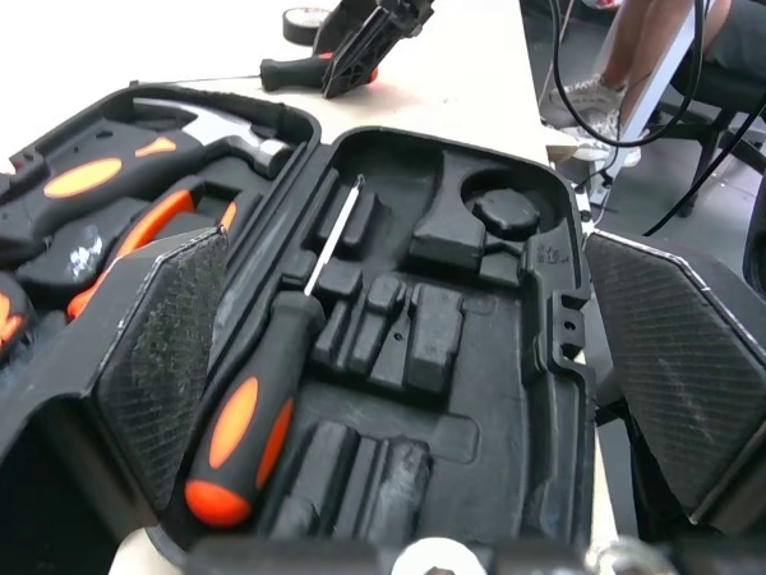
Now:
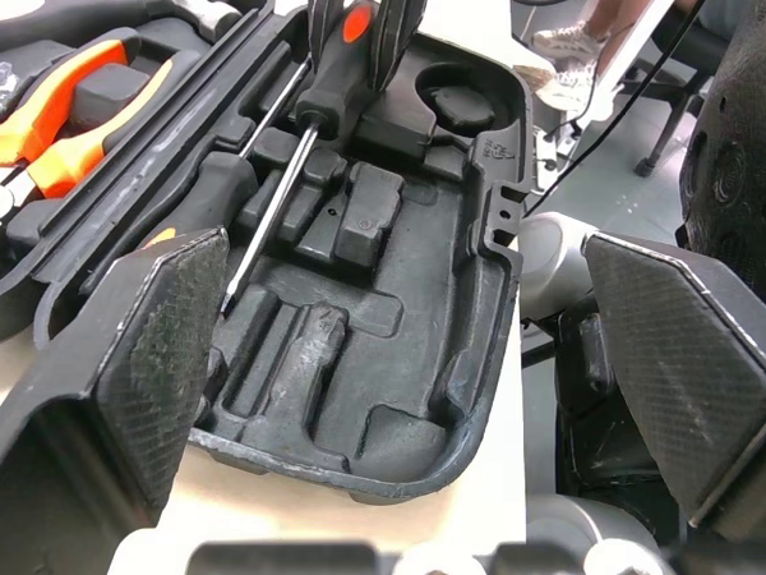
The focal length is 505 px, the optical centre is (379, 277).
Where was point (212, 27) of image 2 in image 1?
[267, 163]
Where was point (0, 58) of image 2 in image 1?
[87, 221]
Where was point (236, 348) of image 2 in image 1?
[323, 493]
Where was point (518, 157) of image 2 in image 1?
[572, 260]
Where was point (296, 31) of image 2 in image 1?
[342, 157]
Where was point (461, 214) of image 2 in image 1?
[522, 321]
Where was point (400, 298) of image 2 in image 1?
[474, 419]
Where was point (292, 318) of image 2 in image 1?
[373, 454]
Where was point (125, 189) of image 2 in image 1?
hidden
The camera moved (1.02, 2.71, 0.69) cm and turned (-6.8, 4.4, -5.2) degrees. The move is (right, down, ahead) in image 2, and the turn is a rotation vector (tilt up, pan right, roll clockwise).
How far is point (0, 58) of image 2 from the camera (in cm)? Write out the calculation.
Same point in image 1: (87, 221)
Lens distortion: small
Corrected for the turn = (87, 221) rotated by (6.8, -4.4, 5.2) degrees = (34, 124)
Disparity in y = 124 - 58 = 66 px
Pixels from centre = 124 - 277 = -153 px
Depth = (focal length * move down - pixels from centre * move ahead) / disparity = (505 * 2.71 - (-153) * 0.69) / 66 = (1368.55 - (-105.57)) / 66 = 1474.12 / 66 = 22.3 cm
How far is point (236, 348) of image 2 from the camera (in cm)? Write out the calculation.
Same point in image 1: (323, 493)
Lens distortion: small
Corrected for the turn = (323, 493) rotated by (6.8, -4.4, 5.2) degrees = (270, 420)
Disparity in y = 420 - 348 = 72 px
Pixels from centre = 420 - 277 = 143 px
Depth = (focal length * move down - pixels from centre * move ahead) / disparity = (505 * 2.71 - 143 * 0.69) / 72 = (1368.55 - 98.67) / 72 = 1269.88 / 72 = 17.6 cm
